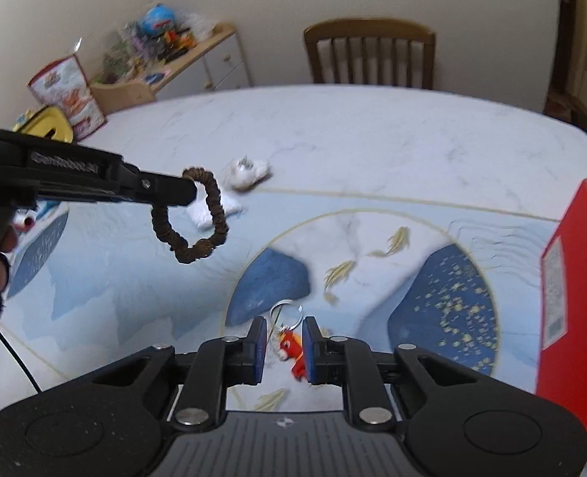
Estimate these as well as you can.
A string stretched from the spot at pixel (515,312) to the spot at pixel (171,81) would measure ninety centimetres.
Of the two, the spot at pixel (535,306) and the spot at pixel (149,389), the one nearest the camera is the spot at pixel (149,389).
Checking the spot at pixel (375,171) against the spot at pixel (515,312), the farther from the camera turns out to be the spot at pixel (375,171).
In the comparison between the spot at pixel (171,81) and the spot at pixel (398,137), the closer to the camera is the spot at pixel (398,137).
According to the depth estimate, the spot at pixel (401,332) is twenty-four centimetres from the camera.
